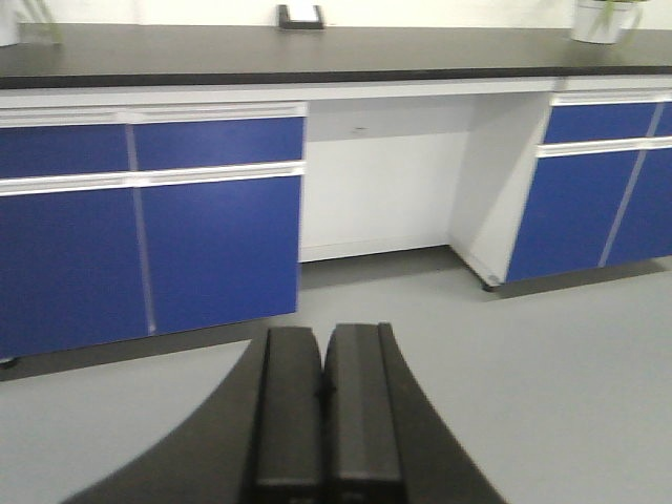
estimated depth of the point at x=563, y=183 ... 60.7 in
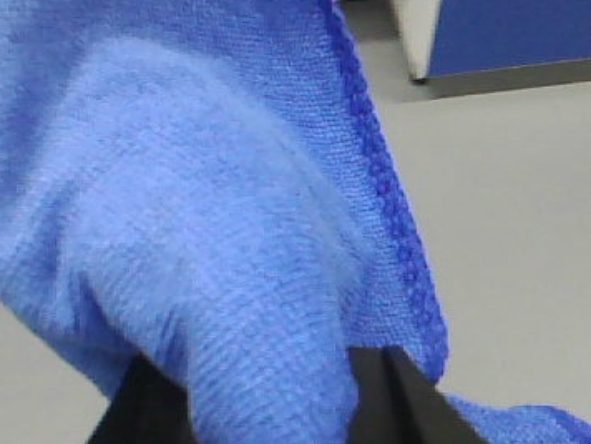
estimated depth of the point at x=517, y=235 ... 58.4 in
